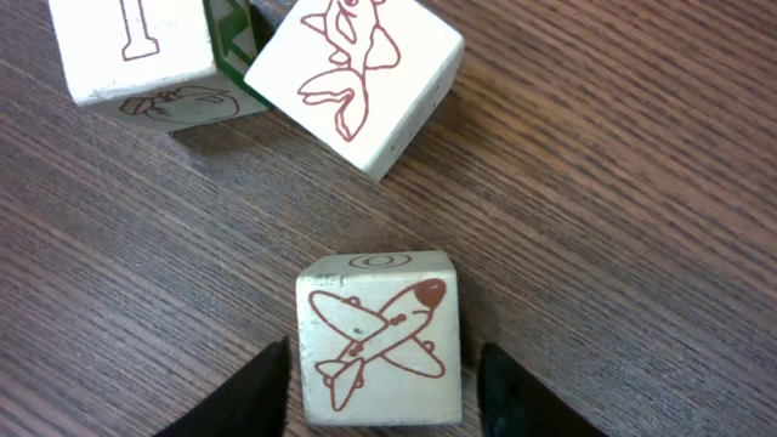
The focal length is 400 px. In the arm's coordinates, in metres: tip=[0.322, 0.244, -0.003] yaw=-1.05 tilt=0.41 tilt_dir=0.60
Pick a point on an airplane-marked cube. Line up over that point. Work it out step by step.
Airplane-marked cube: at (376, 298)
Spot straight below the gripper: (384, 361)
Error right in the picture: about -0.001 m
Error up in the picture: about 0.020 m
Picture right, in the arm's axes = (cos(yaw), sin(yaw)) = (cos(-1.05), sin(-1.05)) = (0.498, -0.867)
Picture up, in the arm's axes = (-sin(yaw), cos(yaw)) = (0.867, 0.498)
Move = error right * picture right + error up * picture up = -0.001 * (0.498, -0.867) + 0.020 * (0.867, 0.498) = (0.017, 0.011) m
New position = tip + move = (0.322, 0.244) + (0.017, 0.011) = (0.339, 0.255) m
Distance to move = sqrt(0.017^2 + 0.011^2) = 0.02025 m
Lined up before the move (within 0.02 m)? 0.02025 >= 0.02, so no
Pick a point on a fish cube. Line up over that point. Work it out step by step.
Fish cube: at (355, 67)
Spot straight below the gripper: (384, 361)
Error right in the picture: about -0.004 m
Error up in the picture: about 0.063 m
Picture right, in the arm's axes = (cos(yaw), sin(yaw)) = (cos(-1.05), sin(-1.05)) = (0.498, -0.867)
Picture up, in the arm's axes = (-sin(yaw), cos(yaw)) = (0.867, 0.498)
Move = error right * picture right + error up * picture up = -0.004 * (0.498, -0.867) + 0.063 * (0.867, 0.498) = (0.053, 0.035) m
New position = tip + move = (0.322, 0.244) + (0.053, 0.035) = (0.375, 0.279) m
Distance to move = sqrt(0.053^2 + 0.035^2) = 0.064 m
Lined up before the move (within 0.02 m)? 0.064 >= 0.02, so no
